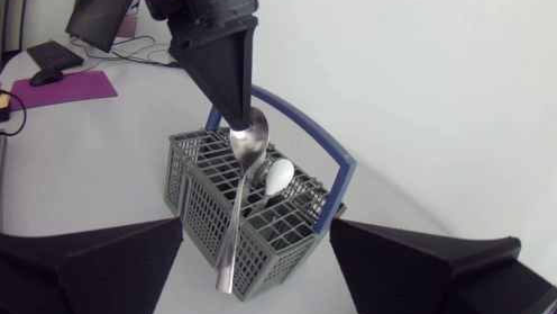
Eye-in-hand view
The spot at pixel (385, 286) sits 6.4cm from the camera.
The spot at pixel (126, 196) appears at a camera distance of 35.3cm.
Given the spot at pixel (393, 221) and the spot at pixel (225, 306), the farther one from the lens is the spot at pixel (393, 221).
